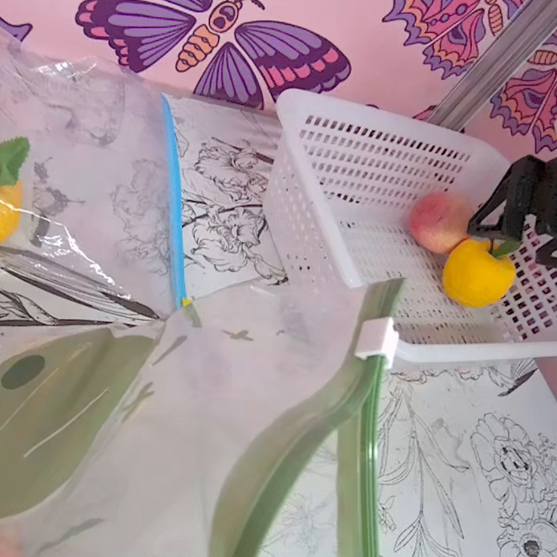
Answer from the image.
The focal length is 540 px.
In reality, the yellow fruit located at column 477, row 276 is 7.1 cm wide.
